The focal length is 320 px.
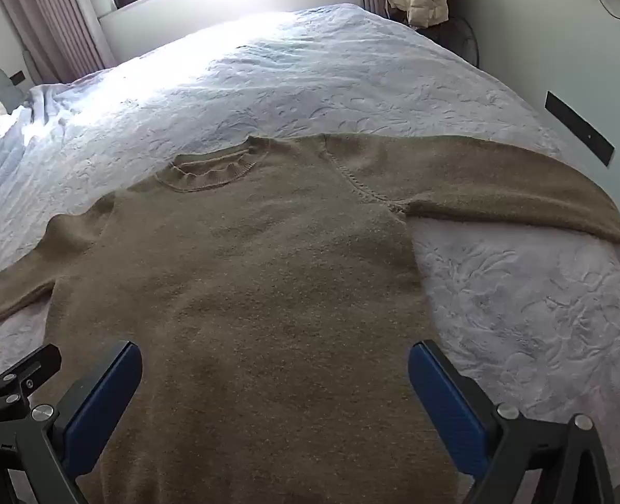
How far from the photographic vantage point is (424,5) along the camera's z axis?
118.2 cm

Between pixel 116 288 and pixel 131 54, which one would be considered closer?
pixel 116 288

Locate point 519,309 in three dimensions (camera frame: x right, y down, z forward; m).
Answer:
(0.172, 0.046, 0.216)

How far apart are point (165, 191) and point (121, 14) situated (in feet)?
6.456

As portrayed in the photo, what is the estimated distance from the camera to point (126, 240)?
35.9 cm

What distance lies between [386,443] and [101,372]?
177mm

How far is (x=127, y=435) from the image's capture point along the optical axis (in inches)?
7.65

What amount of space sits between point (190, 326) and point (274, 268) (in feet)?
0.297

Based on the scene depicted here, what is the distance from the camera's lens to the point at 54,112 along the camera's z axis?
0.986 metres

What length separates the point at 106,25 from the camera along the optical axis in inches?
53.71

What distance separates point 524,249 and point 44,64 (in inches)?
107.58

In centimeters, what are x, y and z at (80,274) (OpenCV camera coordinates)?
(-28.9, 2.8, 32.8)

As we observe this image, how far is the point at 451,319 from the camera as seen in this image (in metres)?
0.232

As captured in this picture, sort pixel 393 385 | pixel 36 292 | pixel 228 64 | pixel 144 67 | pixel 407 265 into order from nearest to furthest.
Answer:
pixel 393 385 < pixel 407 265 < pixel 36 292 < pixel 228 64 < pixel 144 67

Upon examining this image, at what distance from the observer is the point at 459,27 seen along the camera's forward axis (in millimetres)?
1368

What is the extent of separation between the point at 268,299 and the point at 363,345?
8.9 centimetres

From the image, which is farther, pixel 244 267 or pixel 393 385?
pixel 244 267

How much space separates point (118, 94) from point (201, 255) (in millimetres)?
947

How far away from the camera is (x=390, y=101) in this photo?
1.524ft

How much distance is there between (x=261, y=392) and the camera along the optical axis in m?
0.212

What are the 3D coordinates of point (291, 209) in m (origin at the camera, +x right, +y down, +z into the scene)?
(-0.020, -0.045, 0.340)

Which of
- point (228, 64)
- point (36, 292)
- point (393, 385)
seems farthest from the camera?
point (228, 64)

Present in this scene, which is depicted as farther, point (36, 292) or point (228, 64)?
point (228, 64)
